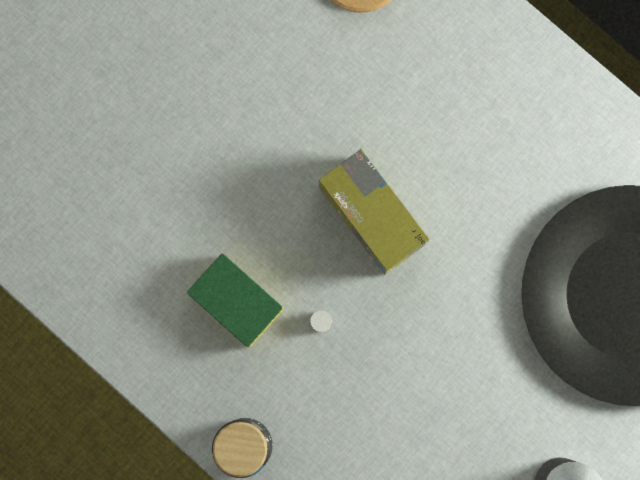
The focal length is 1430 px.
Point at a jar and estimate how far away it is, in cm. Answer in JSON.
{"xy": [242, 447], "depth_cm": 160.3}
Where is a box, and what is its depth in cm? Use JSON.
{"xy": [372, 211], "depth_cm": 166.2}
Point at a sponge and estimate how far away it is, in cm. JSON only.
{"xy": [235, 300], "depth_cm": 168.9}
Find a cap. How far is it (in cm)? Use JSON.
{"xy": [321, 321], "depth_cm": 169.9}
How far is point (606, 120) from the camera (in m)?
1.741
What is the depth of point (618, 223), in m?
1.722
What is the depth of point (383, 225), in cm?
166.0
